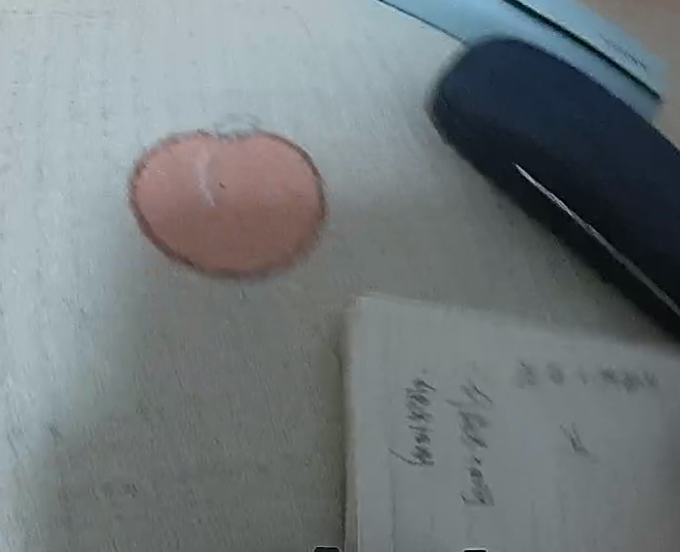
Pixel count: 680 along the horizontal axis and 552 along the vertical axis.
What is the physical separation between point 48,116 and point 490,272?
0.476 ft

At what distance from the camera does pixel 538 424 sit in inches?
5.69

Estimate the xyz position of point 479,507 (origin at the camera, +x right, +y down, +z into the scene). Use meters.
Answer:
(0.032, 0.053, 0.129)

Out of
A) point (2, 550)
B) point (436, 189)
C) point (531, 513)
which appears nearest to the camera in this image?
point (2, 550)

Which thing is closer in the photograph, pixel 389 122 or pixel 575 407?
pixel 575 407

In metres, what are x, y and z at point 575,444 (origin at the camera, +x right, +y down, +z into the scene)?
(0.062, 0.043, 0.145)

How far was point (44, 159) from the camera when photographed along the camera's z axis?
15.8cm

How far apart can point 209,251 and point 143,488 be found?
6.3 cm

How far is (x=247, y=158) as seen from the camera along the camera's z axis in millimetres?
175

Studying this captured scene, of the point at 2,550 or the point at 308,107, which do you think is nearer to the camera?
the point at 2,550

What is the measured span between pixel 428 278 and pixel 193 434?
79mm

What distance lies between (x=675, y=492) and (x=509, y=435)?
6.0 cm

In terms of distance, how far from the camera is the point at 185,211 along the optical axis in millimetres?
160

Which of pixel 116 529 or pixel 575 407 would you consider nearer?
pixel 116 529

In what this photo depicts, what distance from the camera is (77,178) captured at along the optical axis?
0.157 m

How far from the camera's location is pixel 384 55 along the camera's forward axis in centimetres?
22.1

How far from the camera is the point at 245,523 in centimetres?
12.0

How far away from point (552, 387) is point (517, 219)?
64 millimetres

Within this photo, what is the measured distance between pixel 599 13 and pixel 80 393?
1.130ft

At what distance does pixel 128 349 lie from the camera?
0.443 feet

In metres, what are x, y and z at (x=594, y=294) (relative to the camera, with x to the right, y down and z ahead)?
(0.084, 0.004, 0.186)

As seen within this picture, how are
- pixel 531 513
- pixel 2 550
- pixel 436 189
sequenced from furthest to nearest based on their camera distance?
pixel 436 189 > pixel 531 513 > pixel 2 550

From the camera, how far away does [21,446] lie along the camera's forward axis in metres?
0.116
